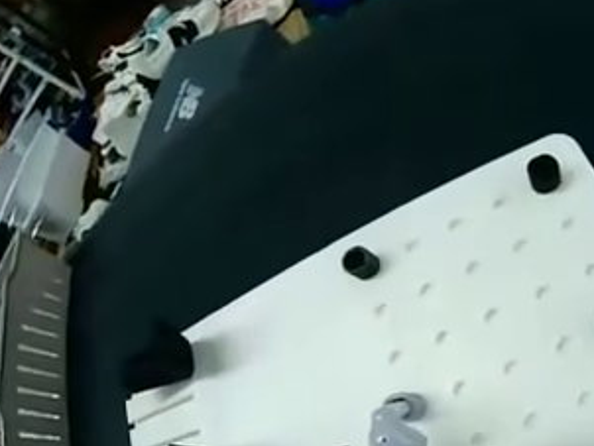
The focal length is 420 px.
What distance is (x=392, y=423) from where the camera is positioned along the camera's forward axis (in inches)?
4.30

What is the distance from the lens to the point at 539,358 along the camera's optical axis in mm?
114

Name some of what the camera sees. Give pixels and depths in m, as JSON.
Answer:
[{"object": "grey earbud", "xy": [398, 429], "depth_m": 0.108}]

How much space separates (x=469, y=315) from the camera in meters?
0.136

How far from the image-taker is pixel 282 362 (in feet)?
0.592

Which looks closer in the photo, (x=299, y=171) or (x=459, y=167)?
(x=459, y=167)

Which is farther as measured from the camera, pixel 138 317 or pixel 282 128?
pixel 138 317

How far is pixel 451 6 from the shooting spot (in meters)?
0.219

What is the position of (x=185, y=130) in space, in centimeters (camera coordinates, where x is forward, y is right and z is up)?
(34.7, -9.9, 8.1)

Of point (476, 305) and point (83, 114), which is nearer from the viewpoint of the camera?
point (476, 305)

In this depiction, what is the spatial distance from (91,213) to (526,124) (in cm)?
98.3

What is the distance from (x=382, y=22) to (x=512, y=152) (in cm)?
14.3

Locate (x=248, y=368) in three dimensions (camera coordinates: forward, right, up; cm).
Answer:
(19.2, -2.6, -6.8)

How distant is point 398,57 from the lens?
0.733ft

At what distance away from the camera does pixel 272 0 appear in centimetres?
83.8

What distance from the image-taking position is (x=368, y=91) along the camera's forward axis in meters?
0.225

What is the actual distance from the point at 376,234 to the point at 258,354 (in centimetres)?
7.9

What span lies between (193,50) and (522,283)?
28.77 inches
